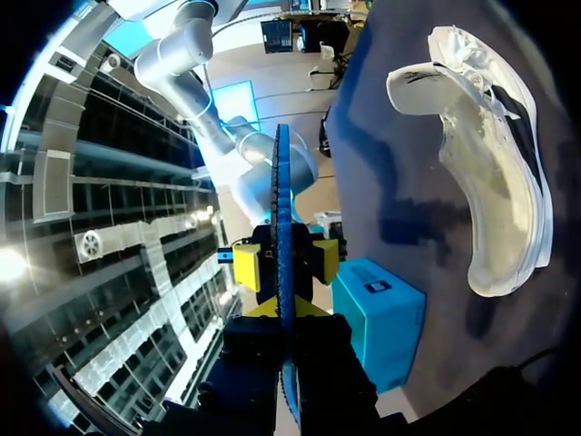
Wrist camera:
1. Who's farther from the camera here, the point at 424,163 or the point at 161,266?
point at 161,266
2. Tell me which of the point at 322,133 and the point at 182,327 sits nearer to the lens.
point at 322,133
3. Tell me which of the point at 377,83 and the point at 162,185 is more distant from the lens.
point at 162,185
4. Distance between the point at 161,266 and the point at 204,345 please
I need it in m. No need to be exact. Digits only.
2.6
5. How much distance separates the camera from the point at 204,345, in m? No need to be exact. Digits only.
4.3
